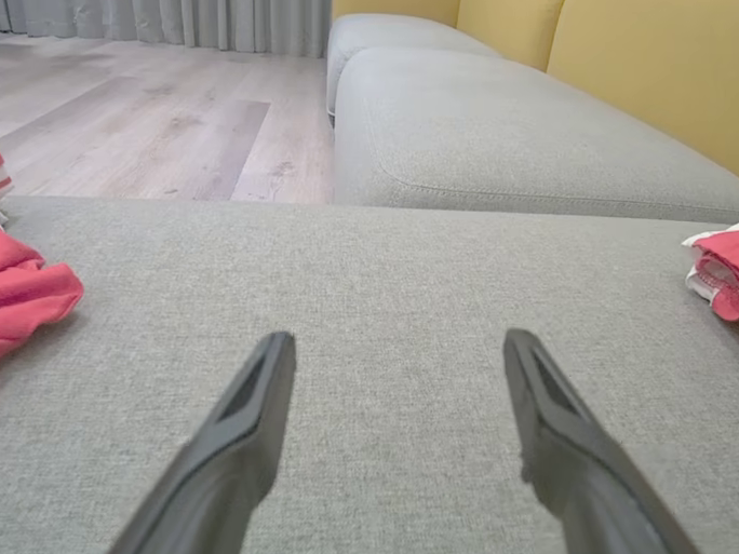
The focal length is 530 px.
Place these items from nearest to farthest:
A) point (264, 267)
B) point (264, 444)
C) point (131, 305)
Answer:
1. point (264, 444)
2. point (131, 305)
3. point (264, 267)

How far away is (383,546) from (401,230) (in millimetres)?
242

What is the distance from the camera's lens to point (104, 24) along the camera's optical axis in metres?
3.36

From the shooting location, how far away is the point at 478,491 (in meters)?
0.18

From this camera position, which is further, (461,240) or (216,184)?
(216,184)

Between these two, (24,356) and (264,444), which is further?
(24,356)

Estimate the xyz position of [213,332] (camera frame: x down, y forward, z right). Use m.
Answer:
(0.026, 0.246, -0.072)

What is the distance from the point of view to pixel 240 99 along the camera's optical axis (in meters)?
2.31

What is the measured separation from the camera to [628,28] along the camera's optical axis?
1.15 m

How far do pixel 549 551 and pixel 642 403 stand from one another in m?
0.09

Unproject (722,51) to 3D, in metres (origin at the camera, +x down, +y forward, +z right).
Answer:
(-0.376, 0.850, 0.585)

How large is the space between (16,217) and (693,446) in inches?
16.34

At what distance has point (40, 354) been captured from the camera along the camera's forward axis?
224 mm

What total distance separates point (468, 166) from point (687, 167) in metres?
0.33

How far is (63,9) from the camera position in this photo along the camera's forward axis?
129.87 inches

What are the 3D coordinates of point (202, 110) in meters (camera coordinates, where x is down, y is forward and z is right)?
(-0.638, 2.089, -0.638)

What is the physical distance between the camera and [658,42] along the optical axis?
3.386 ft

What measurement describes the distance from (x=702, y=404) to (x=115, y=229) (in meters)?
0.34

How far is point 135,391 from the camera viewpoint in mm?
210

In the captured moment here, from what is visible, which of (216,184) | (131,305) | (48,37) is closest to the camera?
(131,305)

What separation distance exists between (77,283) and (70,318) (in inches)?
0.65

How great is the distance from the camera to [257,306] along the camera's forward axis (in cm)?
26.6

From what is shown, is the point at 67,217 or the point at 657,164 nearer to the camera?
the point at 67,217
